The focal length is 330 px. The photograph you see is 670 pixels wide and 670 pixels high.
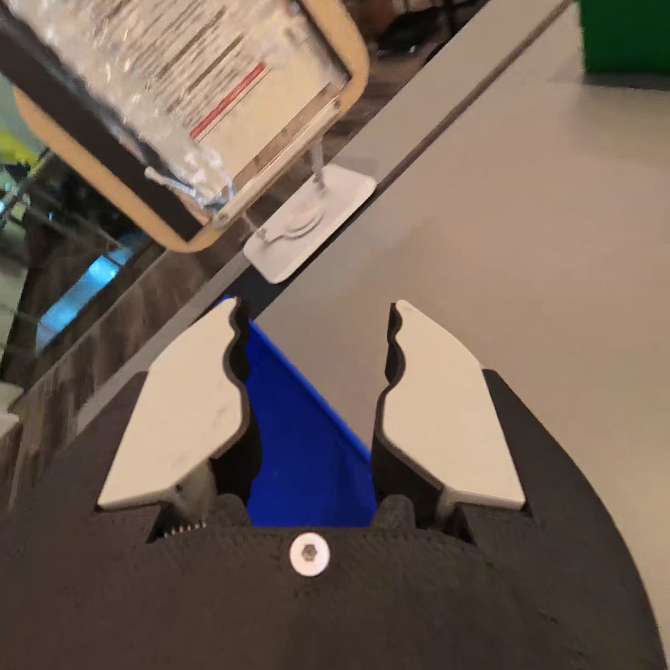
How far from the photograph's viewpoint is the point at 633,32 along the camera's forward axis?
0.342m

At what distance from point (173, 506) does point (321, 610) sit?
0.106ft

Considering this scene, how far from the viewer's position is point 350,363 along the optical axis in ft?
1.218

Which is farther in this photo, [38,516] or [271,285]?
[271,285]

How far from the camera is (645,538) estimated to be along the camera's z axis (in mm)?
214

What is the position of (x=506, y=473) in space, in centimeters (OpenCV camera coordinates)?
(3.3, 2.7, 6.8)

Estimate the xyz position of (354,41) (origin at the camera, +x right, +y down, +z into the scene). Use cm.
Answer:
(2.1, -34.7, 38.0)

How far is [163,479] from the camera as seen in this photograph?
6.2 cm

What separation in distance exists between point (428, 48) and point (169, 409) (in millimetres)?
2773

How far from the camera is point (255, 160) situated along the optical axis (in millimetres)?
382

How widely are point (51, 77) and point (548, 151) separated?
52.3cm

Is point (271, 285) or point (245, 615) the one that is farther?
point (271, 285)

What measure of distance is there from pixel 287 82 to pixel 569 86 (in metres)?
0.343

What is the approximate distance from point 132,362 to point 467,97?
711mm

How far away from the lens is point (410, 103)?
0.564m

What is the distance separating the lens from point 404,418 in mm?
78

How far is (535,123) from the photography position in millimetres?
407

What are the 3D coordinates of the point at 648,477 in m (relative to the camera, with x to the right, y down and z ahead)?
(0.199, 0.090, 0.225)

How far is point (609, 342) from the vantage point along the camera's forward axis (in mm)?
269
